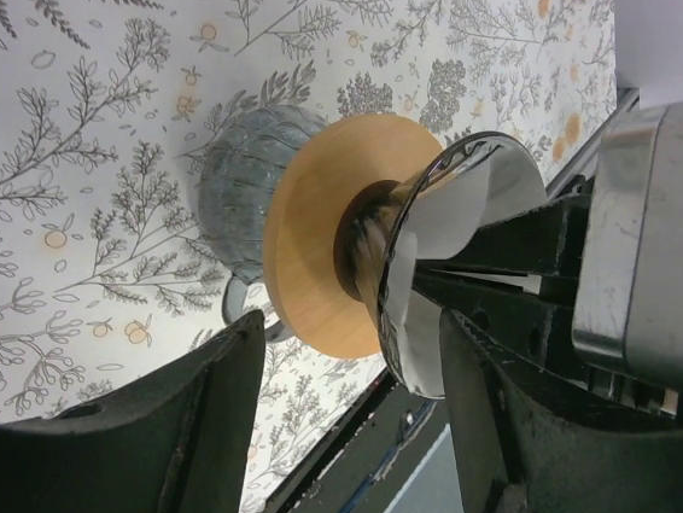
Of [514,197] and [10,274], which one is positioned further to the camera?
[10,274]

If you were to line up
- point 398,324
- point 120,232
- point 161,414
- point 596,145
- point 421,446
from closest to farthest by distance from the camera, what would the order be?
1. point 161,414
2. point 398,324
3. point 120,232
4. point 421,446
5. point 596,145

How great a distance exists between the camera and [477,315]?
0.512ft

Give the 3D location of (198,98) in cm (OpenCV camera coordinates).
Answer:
(-7.9, -8.8, 26.5)

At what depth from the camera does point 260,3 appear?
275mm

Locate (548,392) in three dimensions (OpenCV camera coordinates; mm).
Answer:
(36, 24, 81)

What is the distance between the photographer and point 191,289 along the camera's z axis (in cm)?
28.7

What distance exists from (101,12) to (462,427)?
240 mm

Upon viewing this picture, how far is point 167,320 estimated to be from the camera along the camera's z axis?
28.1cm

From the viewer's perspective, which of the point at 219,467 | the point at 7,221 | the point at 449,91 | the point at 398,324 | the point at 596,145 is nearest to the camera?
the point at 219,467

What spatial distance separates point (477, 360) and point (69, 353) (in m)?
0.228

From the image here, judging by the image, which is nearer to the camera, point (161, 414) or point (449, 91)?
point (161, 414)

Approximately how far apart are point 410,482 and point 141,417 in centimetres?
48.8

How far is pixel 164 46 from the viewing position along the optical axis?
247mm

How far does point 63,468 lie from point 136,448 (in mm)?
14

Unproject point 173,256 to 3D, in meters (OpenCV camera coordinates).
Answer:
(-0.097, 0.000, 0.275)

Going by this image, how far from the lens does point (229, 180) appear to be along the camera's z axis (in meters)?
0.281

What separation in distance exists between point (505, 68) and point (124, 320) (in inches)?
15.71

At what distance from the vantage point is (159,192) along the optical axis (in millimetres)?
262

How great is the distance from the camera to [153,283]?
271 millimetres

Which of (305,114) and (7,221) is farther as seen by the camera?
(305,114)

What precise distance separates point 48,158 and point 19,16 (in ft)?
0.198

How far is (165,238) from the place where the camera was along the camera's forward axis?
0.270 metres
